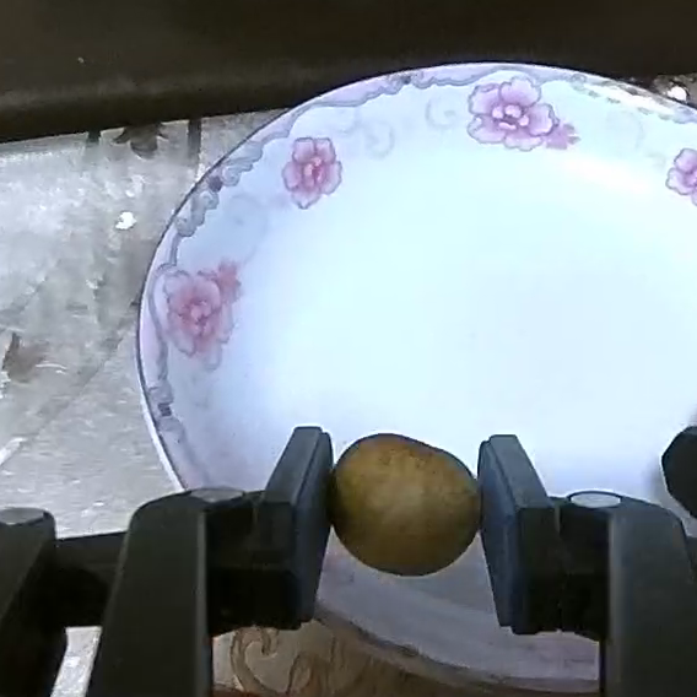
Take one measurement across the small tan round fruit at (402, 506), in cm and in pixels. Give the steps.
True span ≈ 2.1 cm
Opposite edges: (379, 569), (426, 444)
Span in the image = √((426 - 379)² + (569 - 444)²) = 134 px
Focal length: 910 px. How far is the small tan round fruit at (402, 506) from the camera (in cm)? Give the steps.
Distance from the camera = focal length · true span / span in the image = 910 · 2.1 / 134 = 14.3 cm
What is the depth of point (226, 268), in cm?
22.0
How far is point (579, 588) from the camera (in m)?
0.101
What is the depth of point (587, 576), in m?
0.101
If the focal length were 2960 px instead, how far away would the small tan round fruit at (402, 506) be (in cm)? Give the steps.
Distance from the camera = focal length · true span / span in the image = 2960 · 2.1 / 134 = 46.4 cm
